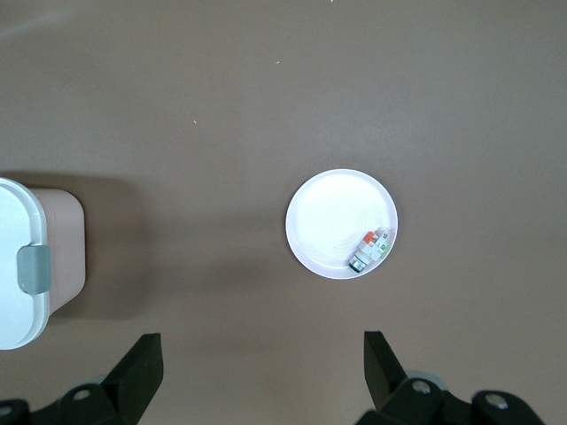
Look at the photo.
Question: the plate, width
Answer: approximately 18.5 cm

